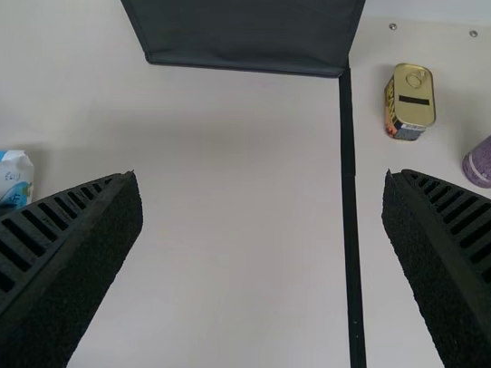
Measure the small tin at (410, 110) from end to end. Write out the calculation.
True span ≈ 10.8 cm
Endpoints: (410, 64), (410, 140)
Span in pixels = 140 − 64 = 76 px
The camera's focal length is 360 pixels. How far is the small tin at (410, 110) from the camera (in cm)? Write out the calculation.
Depth = focal length × true span ÷ span in pixels = 360 × 10.8 ÷ 76 = 51.2 cm
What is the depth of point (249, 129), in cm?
49.4
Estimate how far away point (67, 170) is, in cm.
44.9
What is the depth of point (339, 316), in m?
0.401
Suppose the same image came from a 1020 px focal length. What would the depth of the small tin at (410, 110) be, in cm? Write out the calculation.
Depth = focal length × true span ÷ span in pixels = 1020 × 10.8 ÷ 76 = 144.9 cm
